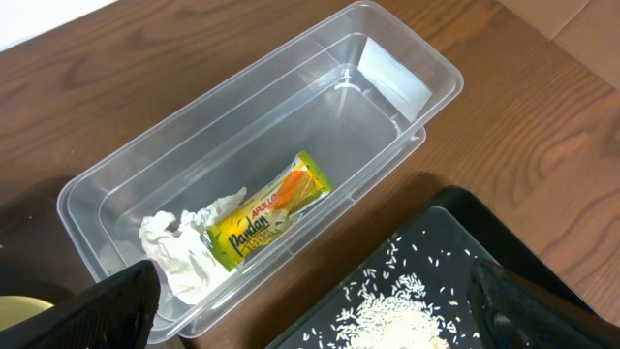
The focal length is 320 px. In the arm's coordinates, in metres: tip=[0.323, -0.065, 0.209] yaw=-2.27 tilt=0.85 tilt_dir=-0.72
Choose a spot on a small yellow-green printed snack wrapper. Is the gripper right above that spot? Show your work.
Small yellow-green printed snack wrapper: at (262, 219)
Where the gripper would land: (301, 306)
Error right in the picture ≈ -0.039 m
Error up in the picture ≈ 0.077 m
Picture right, in the arm's axes = (cos(yaw), sin(yaw)) = (cos(-2.27), sin(-2.27)) = (-0.644, -0.765)
Picture up, in the arm's axes = (-sin(yaw), cos(yaw)) = (0.765, -0.644)
Move = error right · picture right + error up · picture up = -0.039 · (-0.644, -0.765) + 0.077 · (0.765, -0.644) = (0.084, -0.020) m
New position = tip + move = (0.323, -0.065) + (0.084, -0.020) = (0.407, -0.085) m
Distance to move = √(0.084² + (-0.020)²) = 0.086 m
Lined up (within 0.02 m)? 0.086 ≥ 0.02, so no
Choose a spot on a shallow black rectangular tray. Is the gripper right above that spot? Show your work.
Shallow black rectangular tray: at (455, 232)
Where the gripper would land: (301, 306)
Error right in the picture ≈ 0.159 m
Error up in the picture ≈ 0.072 m
Picture right, in the arm's axes = (cos(yaw), sin(yaw)) = (cos(-2.27), sin(-2.27)) = (-0.644, -0.765)
Picture up, in the arm's axes = (-sin(yaw), cos(yaw)) = (0.765, -0.644)
Move = error right · picture right + error up · picture up = 0.159 · (-0.644, -0.765) + 0.072 · (0.765, -0.644) = (-0.047, -0.168) m
New position = tip + move = (0.323, -0.065) + (-0.047, -0.168) = (0.276, -0.233) m
Distance to move = √((-0.047)² + (-0.168)²) = 0.174 m
Lined up (within 0.02 m)? 0.174 ≥ 0.02, so no
